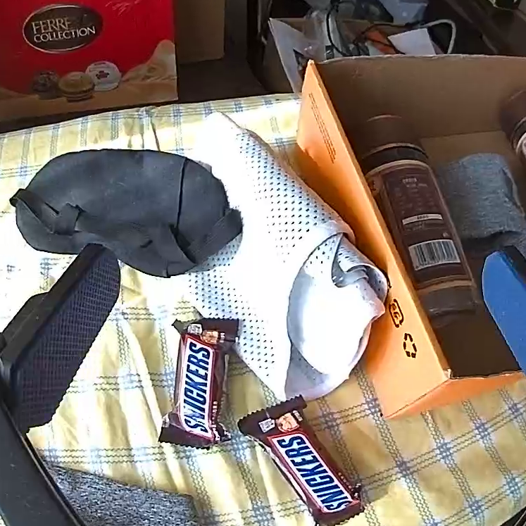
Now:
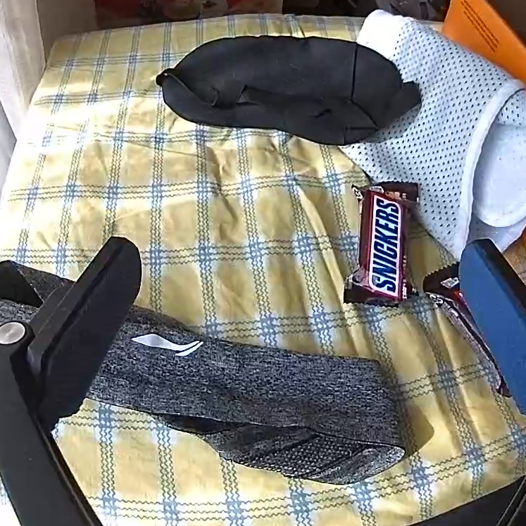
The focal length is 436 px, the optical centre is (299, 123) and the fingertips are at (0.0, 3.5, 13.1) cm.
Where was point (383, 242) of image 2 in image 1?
[192, 388]
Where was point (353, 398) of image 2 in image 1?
out of view
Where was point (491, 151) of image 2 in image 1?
[304, 298]
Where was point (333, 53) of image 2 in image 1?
[163, 172]
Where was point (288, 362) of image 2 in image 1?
[110, 490]
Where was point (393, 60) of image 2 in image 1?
[222, 179]
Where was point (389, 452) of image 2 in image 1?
out of view
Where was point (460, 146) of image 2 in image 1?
[270, 292]
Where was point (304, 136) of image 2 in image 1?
[133, 266]
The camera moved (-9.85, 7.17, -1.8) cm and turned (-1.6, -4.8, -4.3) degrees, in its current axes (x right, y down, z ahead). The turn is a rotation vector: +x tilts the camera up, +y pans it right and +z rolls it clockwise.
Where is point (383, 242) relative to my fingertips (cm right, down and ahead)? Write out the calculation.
Match in image 1: (192, 388)
Lens distortion: too large to triangulate
Depth by eye: about 23.0 cm
Right of the camera: about 4.6 cm
Down from the camera: about 6.5 cm
Offset = (right, down, depth) - fingertips = (4.6, 6.5, 23.0) - (0.0, 3.5, 13.1) = (4.6, 3.0, 9.9) cm
Would the fingertips close on that exact spot? no
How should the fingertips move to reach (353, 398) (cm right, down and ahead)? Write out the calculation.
Match in image 1: out of view, so can't triangulate
Depth by eye: about 17.4 cm
Right of the camera: about 2.5 cm
Down from the camera: about 12.9 cm
Offset = (right, down, depth) - fingertips = (2.5, 12.9, 17.4) - (0.0, 3.5, 13.1) = (2.5, 9.4, 4.3) cm
Would the fingertips close on that exact spot? no
